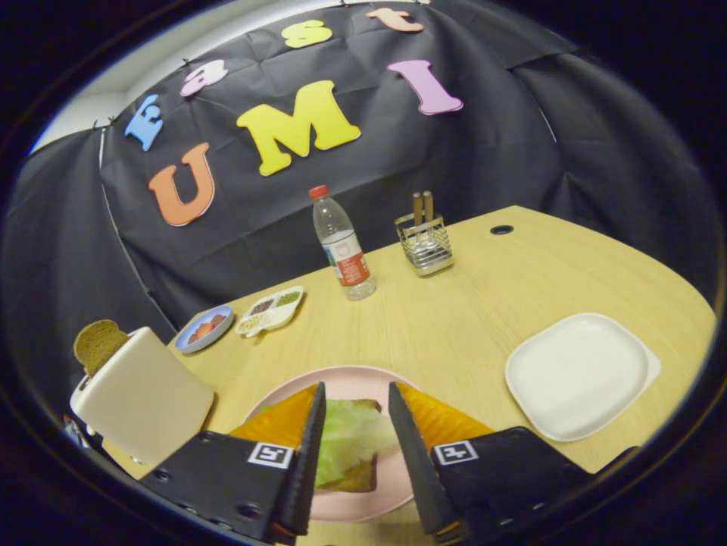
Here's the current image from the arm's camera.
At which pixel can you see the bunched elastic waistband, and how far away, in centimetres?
bunched elastic waistband not visible
Estimate how far the wooden table at (463, 302) lies from the point at (554, 258) in the physical scene. I need it in centimetres. Leave out the unit.
19.7
